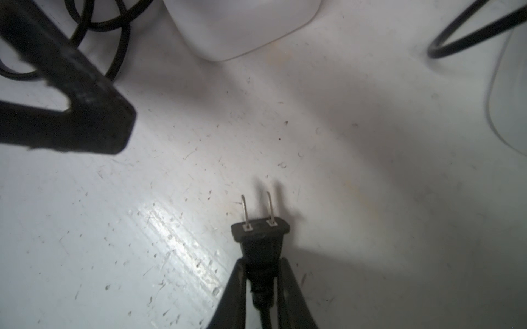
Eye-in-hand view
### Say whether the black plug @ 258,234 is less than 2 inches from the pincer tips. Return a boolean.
True

